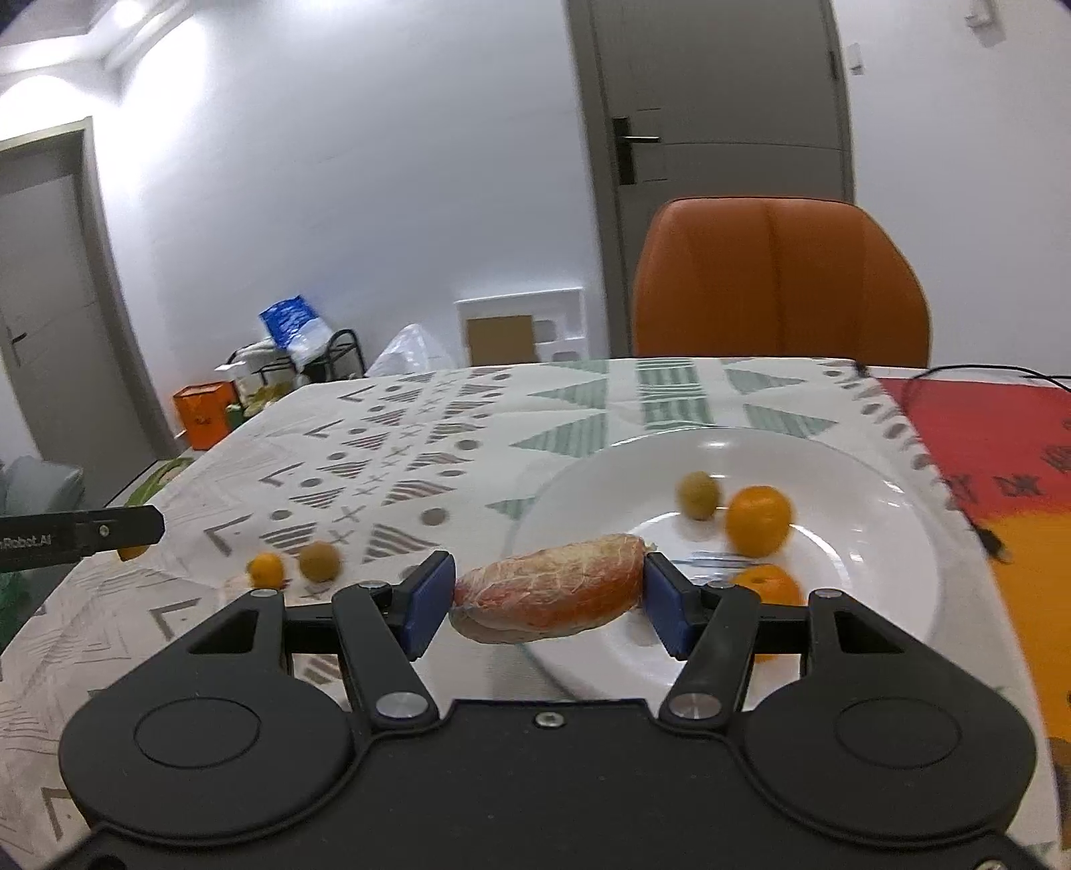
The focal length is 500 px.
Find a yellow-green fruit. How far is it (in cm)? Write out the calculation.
Pixel: (697, 490)
Endpoints: (698, 471), (698, 519)
Span in pixels = 519 - 471 = 48 px
Actual span ≈ 2.7 cm
Distance from the camera = focal length · actual span / span in pixels = 500 · 2.7 / 48 = 28.1 cm
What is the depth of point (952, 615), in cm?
17.1
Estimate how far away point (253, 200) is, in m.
1.647
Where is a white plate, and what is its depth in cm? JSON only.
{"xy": [857, 539], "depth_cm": 21.8}
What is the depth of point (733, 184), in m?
1.363
